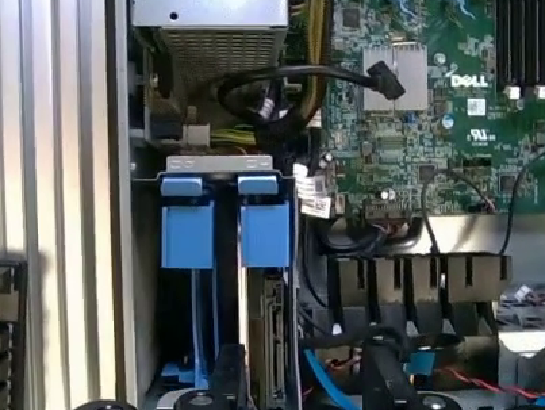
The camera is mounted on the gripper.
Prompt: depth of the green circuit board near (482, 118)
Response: 37.7 centimetres

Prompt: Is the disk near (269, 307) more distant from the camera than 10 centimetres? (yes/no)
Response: Yes

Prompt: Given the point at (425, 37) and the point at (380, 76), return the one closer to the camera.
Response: The point at (380, 76)

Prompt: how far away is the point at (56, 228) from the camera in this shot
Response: 37.4 centimetres

